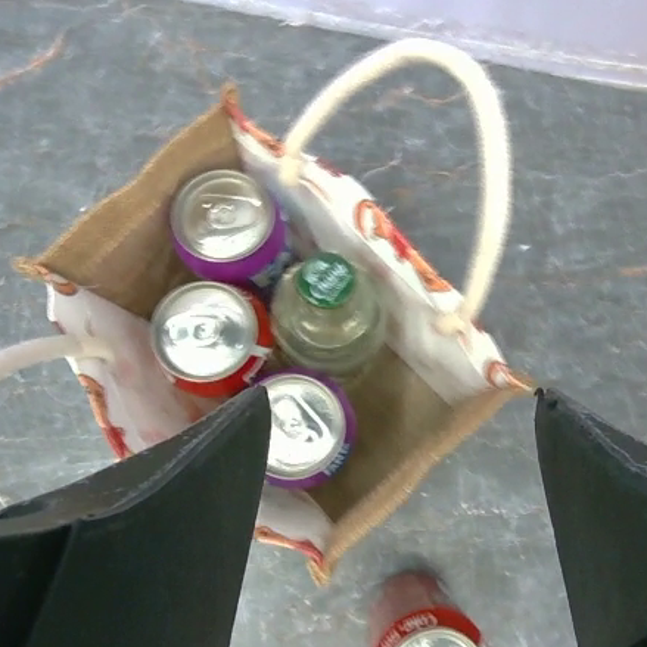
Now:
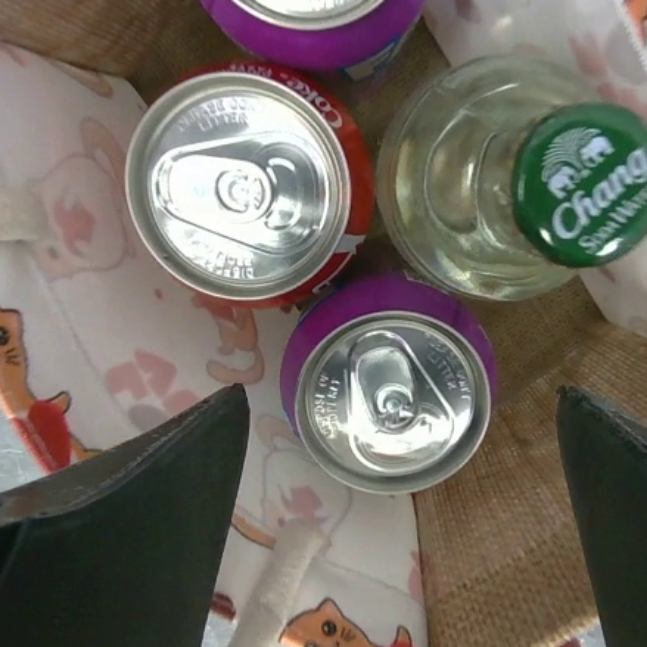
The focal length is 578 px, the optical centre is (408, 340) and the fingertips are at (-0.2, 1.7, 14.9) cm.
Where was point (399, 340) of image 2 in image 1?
[290, 393]
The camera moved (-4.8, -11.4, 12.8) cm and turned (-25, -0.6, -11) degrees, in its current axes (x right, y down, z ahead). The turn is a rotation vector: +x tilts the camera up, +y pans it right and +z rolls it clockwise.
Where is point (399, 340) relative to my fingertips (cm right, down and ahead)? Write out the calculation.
Same point in image 1: (290, 393)
Lens distortion: small
Corrected for the turn = (290, 393) rotated by (25, 0.6, 11) degrees = (306, 109)
Parallax in y = 109 − 340 = -231 px
Pixels from centre = 109 − 340 = -231 px
Depth = (focal length × move down − pixels from centre × move ahead) ÷ parallax = (578 × (-11.4) − (-231) × 12.8) ÷ (-231) = (-6589.2 − (-2956.8)) ÷ (-231) = -3632.4 ÷ (-231) = 15.7 cm
Right of the camera = (x − centre x) × depth ÷ focal length = (399 − 408) × 15.7 ÷ 578 = -0.2 cm
Down from the camera = (y − centre y) × depth ÷ focal length = (340 − 340) × 15.7 ÷ 578 = 0.0 cm
From the fingertips = (right, down, depth) − fingertips = (-0.2, 0.0, 15.7) − (-0.2, 1.7, 14.9) = (0.0, -1.7, 0.8) cm
Between the fingers? no
